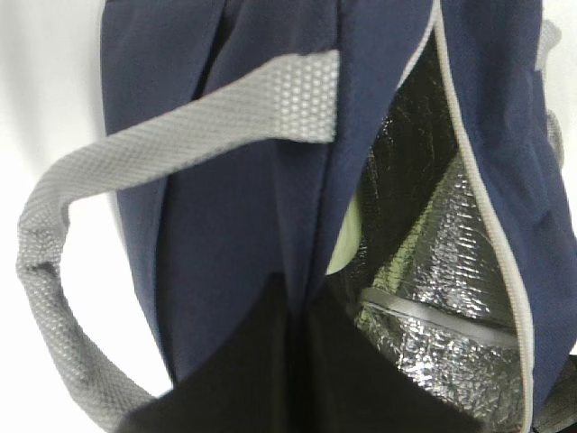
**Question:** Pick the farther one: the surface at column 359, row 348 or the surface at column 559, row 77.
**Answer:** It would be the surface at column 559, row 77.

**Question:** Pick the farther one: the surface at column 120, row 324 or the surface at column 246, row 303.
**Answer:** It would be the surface at column 120, row 324.

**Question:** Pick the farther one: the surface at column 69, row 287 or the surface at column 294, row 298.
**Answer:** It would be the surface at column 69, row 287.

